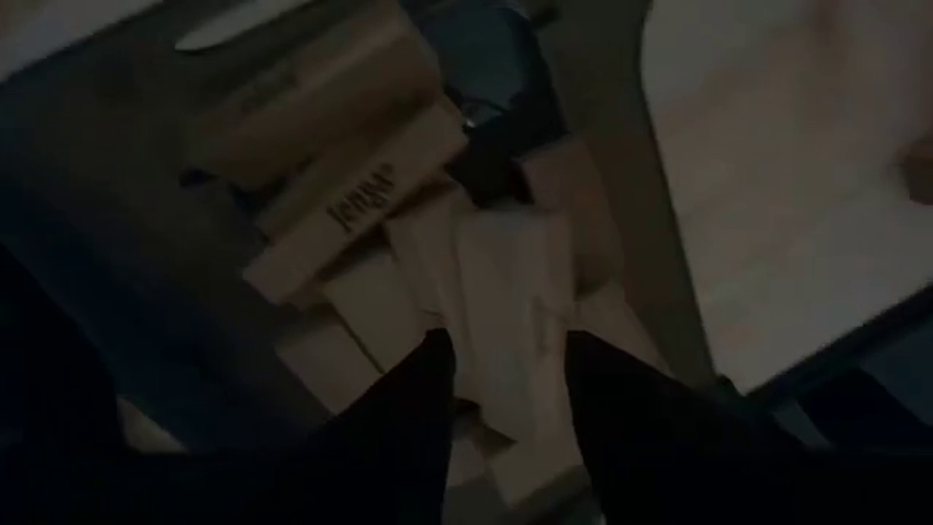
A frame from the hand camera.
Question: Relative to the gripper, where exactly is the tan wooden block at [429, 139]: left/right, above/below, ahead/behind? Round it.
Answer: 1 inch to the left, then 2 inches up, then 1 inch forward

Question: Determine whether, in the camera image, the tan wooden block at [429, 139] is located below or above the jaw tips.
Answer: above

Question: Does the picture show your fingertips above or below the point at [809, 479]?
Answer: above

